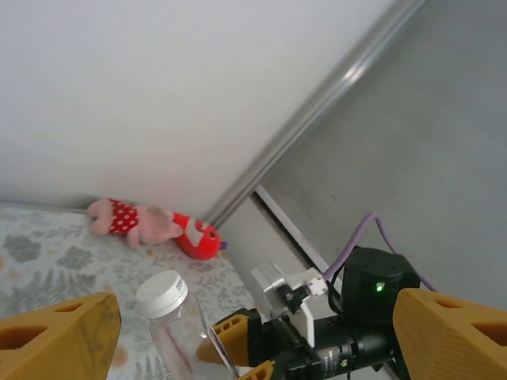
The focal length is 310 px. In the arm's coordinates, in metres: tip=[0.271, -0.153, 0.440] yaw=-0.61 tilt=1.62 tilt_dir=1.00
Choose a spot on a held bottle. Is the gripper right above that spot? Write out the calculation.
Held bottle: at (170, 317)
Going straight down, the gripper lands: below the image
Gap right in the image ≈ 0.024 m
Gap up in the image ≈ 0.121 m
Image right, in the arm's axes = (cos(yaw), sin(yaw)) = (cos(-0.61), sin(-0.61)) = (0.820, -0.573)
Image up, in the arm's axes = (-sin(yaw), cos(yaw)) = (0.573, 0.820)
Move = gap right × image right + gap up × image up = 0.024 × (0.820, -0.573) + 0.121 × (0.573, 0.820) = (0.089, 0.085) m
Goal = tip + move = (0.271, -0.153) + (0.089, 0.085) = (0.360, -0.068) m
Distance to move = √(0.089² + 0.085²) = 0.123 m
Lined up (within 0.02 m)? 0.123 ≥ 0.02, so no
